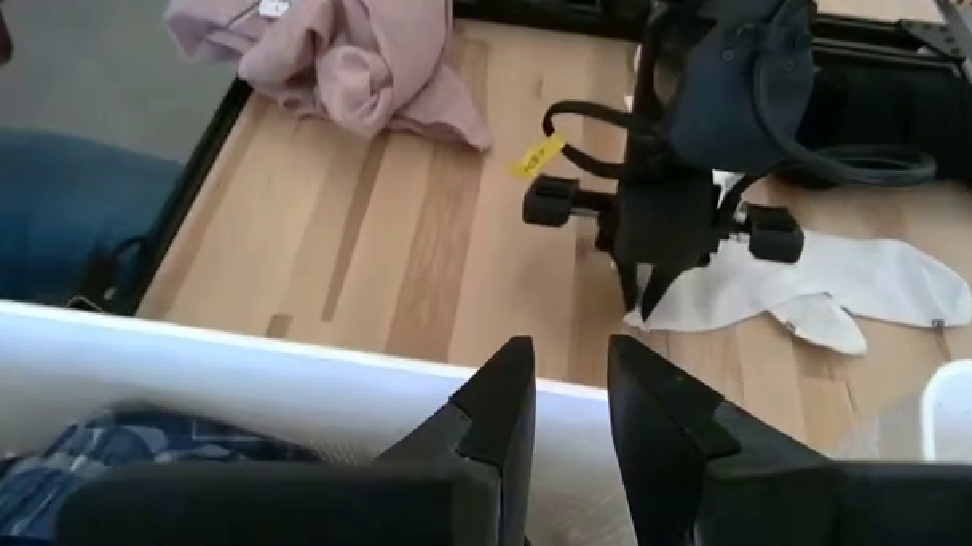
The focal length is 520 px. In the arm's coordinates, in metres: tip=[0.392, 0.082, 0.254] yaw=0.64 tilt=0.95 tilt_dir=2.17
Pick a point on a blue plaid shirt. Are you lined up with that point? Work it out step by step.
Blue plaid shirt: pixel (136, 435)
Spot straight below the gripper: (542, 428)
Gap right in the image ≈ -0.136 m
Gap up in the image ≈ 0.004 m
Image right, in the arm's axes = (cos(yaw), sin(yaw)) = (cos(0.64), sin(0.64)) = (0.802, 0.597)
Image up, in the arm's axes = (-sin(yaw), cos(yaw)) = (-0.597, 0.802)
Move = gap right × image right + gap up × image up = -0.136 × (0.802, 0.597) + 0.004 × (-0.597, 0.802) = (-0.111, -0.078) m
Goal = tip + move = (0.392, 0.082) + (-0.111, -0.078) = (0.281, 0.004) m
Length of the move = √((-0.111)² + (-0.078)²) = 0.136 m
Lined up (within 0.02 m)? 0.136 ≥ 0.02, so no
